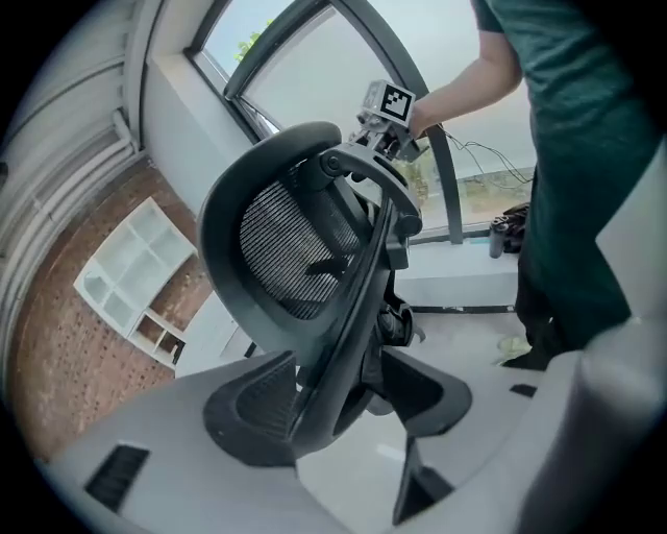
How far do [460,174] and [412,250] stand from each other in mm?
524

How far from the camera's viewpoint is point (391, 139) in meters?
0.239

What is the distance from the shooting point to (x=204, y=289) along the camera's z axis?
4.616ft

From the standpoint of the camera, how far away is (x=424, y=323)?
93.4cm

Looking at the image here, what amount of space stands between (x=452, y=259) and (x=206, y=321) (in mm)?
1840

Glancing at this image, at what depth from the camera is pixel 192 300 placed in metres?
1.287

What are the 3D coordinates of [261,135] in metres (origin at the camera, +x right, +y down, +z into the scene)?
(-0.484, -0.870, 0.791)

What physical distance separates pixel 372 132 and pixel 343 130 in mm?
848

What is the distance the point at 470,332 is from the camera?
28.53 inches

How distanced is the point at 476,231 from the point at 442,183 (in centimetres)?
36.2

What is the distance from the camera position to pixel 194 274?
1331 mm

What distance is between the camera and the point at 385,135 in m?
0.231

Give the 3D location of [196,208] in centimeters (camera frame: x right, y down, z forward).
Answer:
(-140.9, -61.0, 123.6)

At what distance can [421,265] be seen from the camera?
82.5cm

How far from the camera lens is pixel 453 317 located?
83.9 cm

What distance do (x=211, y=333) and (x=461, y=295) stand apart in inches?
64.50

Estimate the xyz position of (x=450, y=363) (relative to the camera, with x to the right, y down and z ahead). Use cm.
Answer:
(64.7, 53.6, 68.4)
